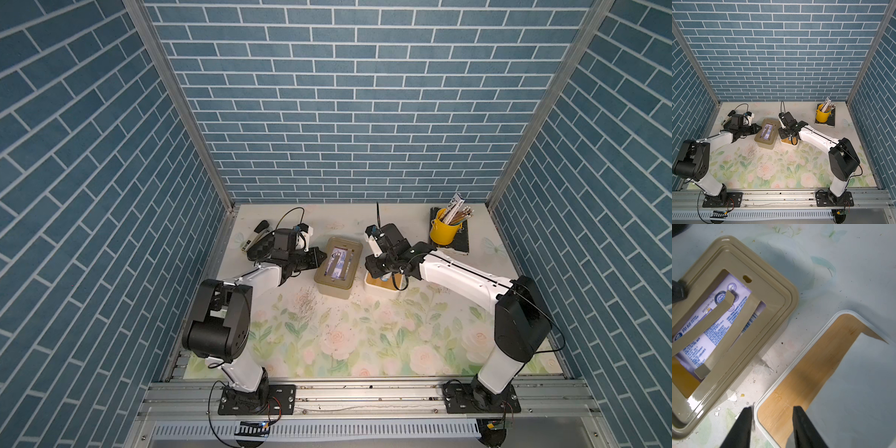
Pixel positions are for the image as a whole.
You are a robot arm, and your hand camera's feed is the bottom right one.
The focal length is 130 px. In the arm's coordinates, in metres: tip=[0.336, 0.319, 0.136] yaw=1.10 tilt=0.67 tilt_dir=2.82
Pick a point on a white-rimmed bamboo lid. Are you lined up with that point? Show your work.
White-rimmed bamboo lid: pixel (811, 363)
Going straight down, the gripper lands at: (775, 394)
Gap right in the image ≈ 0.045 m
Gap up in the image ≈ 0.035 m
Image right, in the arm's axes = (cos(yaw), sin(yaw)) = (cos(1.10), sin(1.10)) = (0.454, 0.891)
Image up, in the arm's axes = (-sin(yaw), cos(yaw)) = (-0.891, 0.454)
Move = gap right × image right + gap up × image up = 0.045 × (0.454, 0.891) + 0.035 × (-0.891, 0.454) = (-0.011, 0.056) m
New position = tip + move = (0.336, 0.319) + (-0.011, 0.056) = (0.325, 0.375) m
Length of the move = √((-0.011)² + 0.056²) = 0.057 m
Lined up (within 0.02 m)? 0.057 ≥ 0.02, so no
